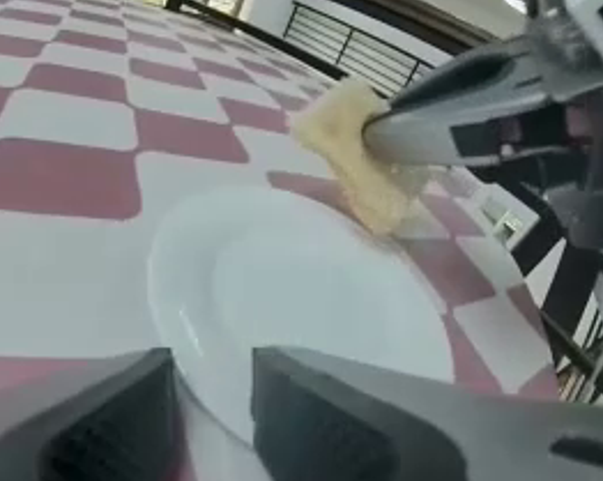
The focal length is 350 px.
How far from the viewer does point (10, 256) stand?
0.349ft

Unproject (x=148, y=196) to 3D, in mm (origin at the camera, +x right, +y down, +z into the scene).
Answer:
(-81, -22, 173)

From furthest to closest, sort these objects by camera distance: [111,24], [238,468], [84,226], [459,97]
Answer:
[111,24] > [459,97] > [84,226] > [238,468]

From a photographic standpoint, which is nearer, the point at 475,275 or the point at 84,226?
the point at 84,226

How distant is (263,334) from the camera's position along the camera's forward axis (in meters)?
0.144

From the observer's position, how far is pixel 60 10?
35.6 centimetres

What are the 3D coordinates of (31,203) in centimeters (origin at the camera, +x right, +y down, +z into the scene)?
(-12.3, -1.3, 12.8)

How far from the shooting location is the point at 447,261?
0.940 ft

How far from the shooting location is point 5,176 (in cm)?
12.9

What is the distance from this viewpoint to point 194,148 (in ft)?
0.761

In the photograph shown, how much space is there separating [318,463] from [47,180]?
0.168 m

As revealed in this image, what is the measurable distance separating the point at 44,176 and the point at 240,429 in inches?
5.86

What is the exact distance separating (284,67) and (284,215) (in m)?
0.470

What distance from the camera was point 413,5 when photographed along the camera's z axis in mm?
645

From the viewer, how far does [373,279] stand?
20.6cm

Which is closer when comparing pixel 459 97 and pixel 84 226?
pixel 84 226

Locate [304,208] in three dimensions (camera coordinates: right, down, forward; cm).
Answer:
(0.3, -2.0, 22.2)

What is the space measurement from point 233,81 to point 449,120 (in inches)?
12.04

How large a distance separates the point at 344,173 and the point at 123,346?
0.149 meters

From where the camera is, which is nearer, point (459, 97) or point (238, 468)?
point (238, 468)

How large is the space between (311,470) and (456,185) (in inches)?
18.07

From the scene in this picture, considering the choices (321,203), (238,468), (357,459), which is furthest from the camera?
(321,203)

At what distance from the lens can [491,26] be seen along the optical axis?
443.5cm
